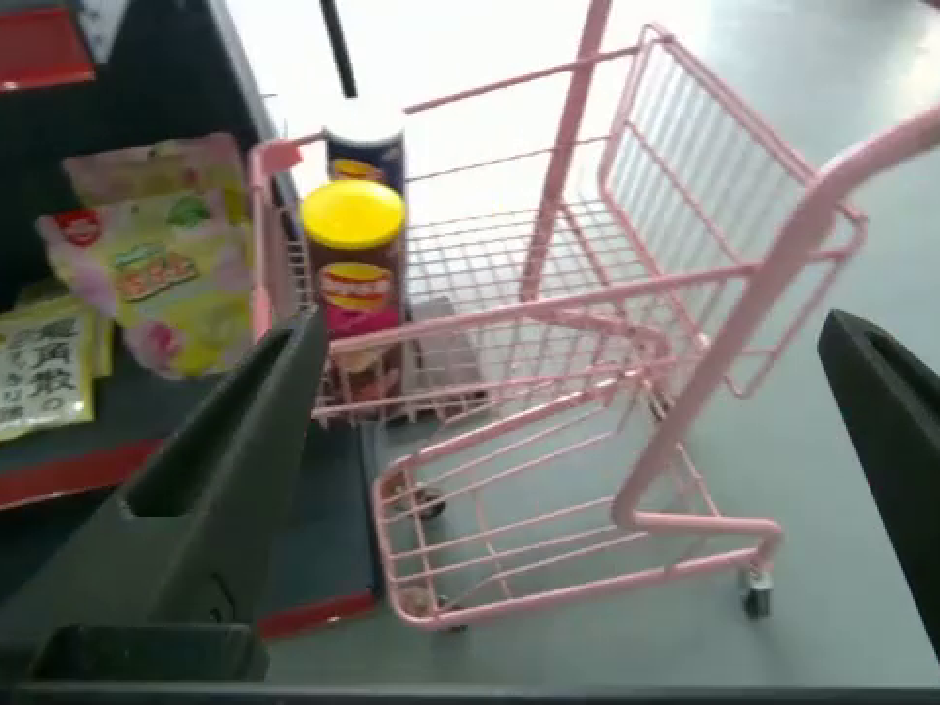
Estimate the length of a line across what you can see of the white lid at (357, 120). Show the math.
Real span ≈ 5.8 cm
Edge pixels: (329, 115), (402, 129)
Apparent span = √((402 - 329)² + (129 - 115)²) = 74 px
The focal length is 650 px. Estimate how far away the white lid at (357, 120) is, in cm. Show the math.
Depth = focal length × real span / apparent span = 650 × 5.8 / 74 = 50.9 cm
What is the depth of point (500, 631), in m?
1.02
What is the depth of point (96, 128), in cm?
70.5
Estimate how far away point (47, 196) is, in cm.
74.7
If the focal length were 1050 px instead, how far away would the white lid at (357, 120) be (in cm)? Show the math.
Depth = focal length × real span / apparent span = 1050 × 5.8 / 74 = 82.3 cm
